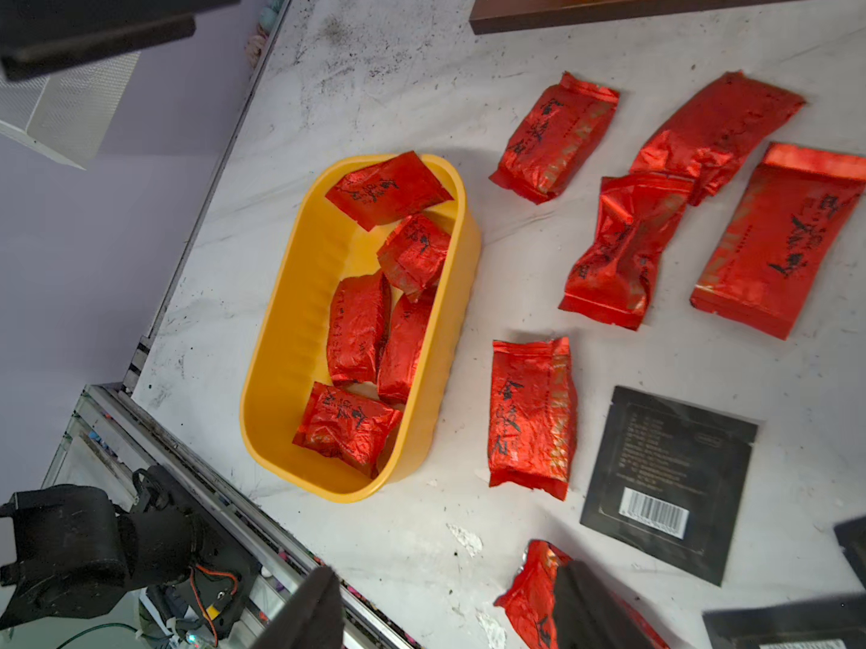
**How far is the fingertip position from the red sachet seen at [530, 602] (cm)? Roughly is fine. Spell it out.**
nineteen centimetres

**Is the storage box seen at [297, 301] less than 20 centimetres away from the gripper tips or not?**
no

